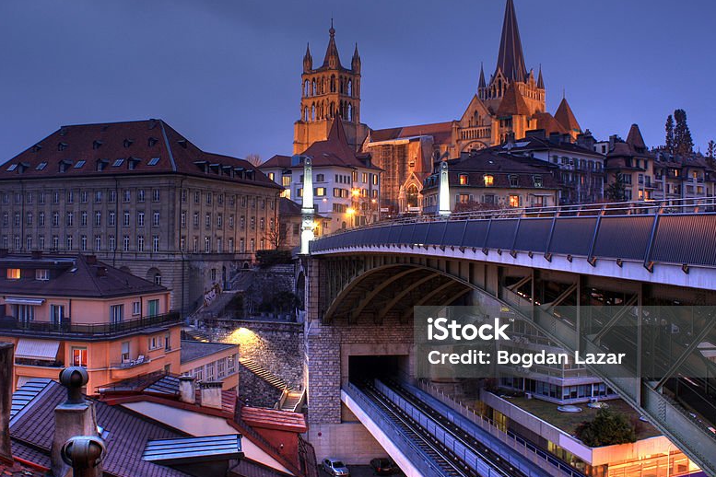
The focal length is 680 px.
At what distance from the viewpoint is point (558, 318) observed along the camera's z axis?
18.3m

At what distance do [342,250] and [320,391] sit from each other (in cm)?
1299

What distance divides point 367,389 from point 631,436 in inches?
830

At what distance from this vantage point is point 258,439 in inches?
947

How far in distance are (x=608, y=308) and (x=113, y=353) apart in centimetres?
2965

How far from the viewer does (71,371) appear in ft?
35.5

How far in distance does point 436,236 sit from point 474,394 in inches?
1025

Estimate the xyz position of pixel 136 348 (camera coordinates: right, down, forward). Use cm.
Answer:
(-1303, 649, 3949)

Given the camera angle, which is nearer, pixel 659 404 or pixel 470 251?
pixel 659 404

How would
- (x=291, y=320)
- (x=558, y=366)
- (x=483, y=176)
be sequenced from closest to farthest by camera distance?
(x=558, y=366) < (x=291, y=320) < (x=483, y=176)

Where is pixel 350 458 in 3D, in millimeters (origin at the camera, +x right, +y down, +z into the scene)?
(-534, 15193, 47132)

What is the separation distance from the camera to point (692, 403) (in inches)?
571

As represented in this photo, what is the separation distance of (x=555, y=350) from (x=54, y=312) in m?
30.1

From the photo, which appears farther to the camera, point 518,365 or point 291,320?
point 291,320

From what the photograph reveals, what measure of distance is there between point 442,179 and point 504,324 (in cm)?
1901

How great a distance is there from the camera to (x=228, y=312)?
67479 millimetres

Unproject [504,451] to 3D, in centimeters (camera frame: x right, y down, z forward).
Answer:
(676, 988, 3198)

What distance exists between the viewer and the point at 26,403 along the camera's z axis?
17.3 meters

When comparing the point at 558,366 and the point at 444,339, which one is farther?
the point at 444,339

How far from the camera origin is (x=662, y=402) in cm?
1429

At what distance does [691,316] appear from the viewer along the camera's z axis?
13686mm

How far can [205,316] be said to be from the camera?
6562cm

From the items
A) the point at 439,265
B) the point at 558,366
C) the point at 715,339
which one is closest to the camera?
the point at 715,339
